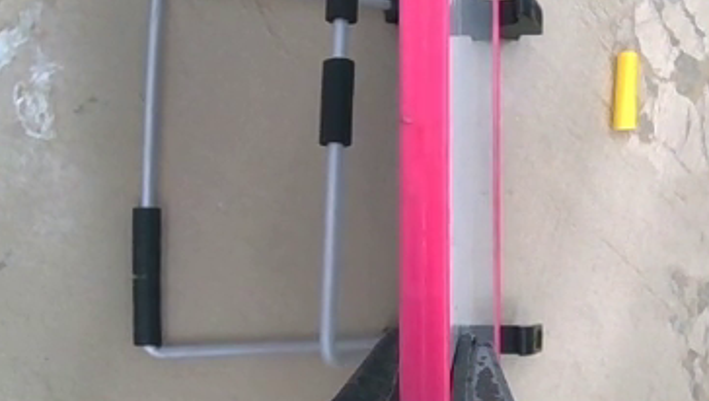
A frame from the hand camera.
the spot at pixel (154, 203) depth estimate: 0.34 m
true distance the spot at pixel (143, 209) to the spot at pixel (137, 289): 0.03 m
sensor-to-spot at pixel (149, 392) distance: 0.34 m
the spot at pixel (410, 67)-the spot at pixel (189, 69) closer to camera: the spot at pixel (410, 67)
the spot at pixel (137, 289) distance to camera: 0.33 m
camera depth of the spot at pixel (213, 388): 0.34 m
